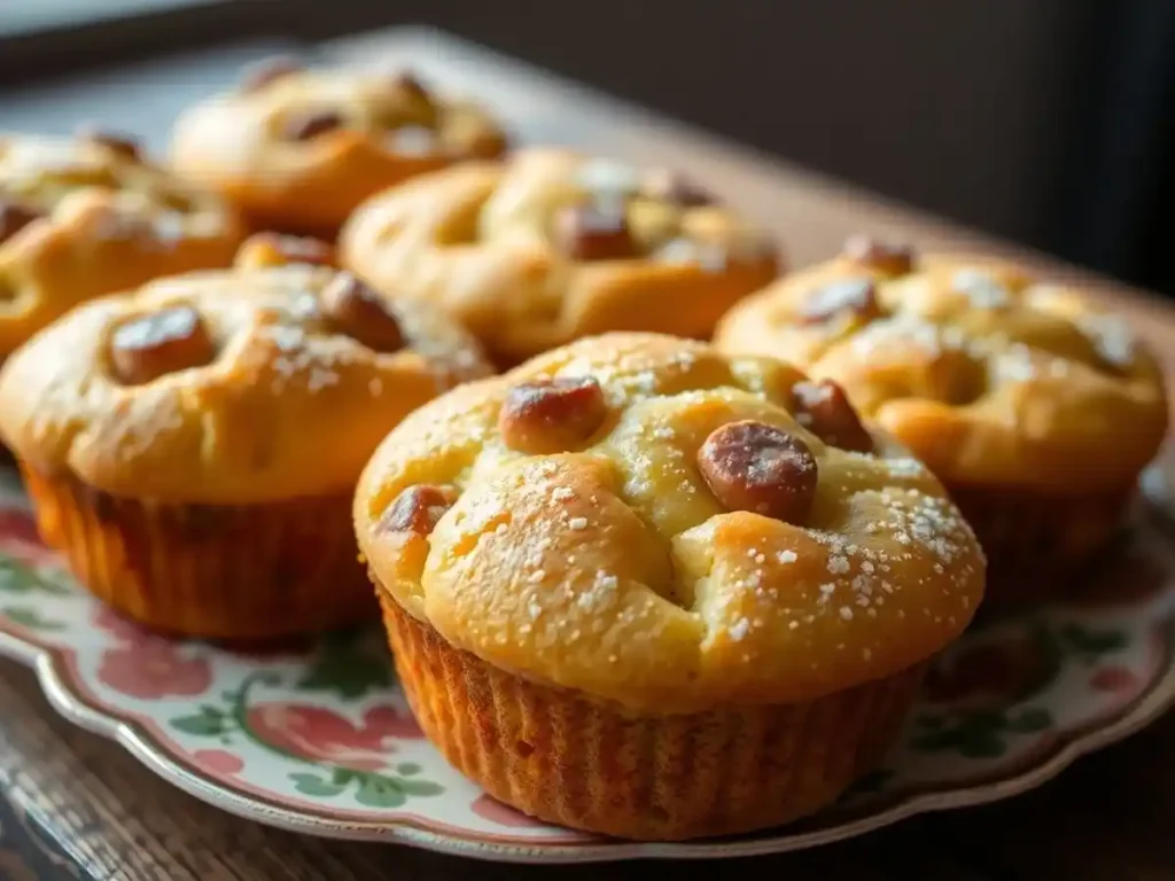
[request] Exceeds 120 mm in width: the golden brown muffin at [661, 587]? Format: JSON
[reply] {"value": false}
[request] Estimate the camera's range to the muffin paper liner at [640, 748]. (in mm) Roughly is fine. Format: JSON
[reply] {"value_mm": 264}
